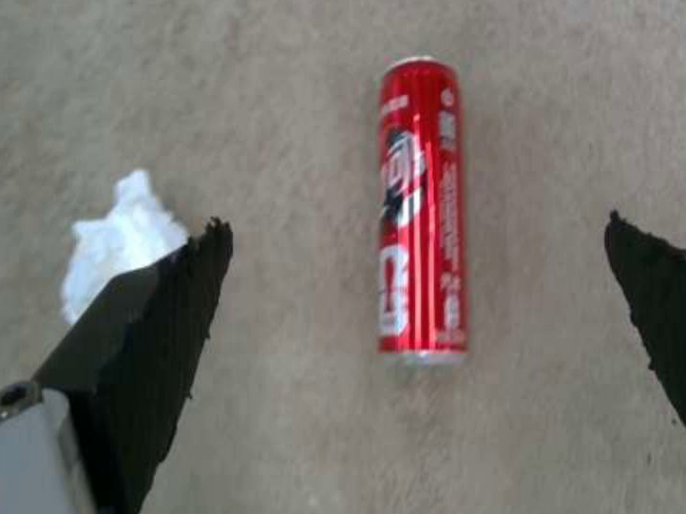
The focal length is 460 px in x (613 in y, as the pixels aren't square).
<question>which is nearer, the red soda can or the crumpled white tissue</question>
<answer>red soda can</answer>
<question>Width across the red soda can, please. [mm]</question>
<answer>51</answer>
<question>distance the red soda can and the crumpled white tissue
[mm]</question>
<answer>218</answer>
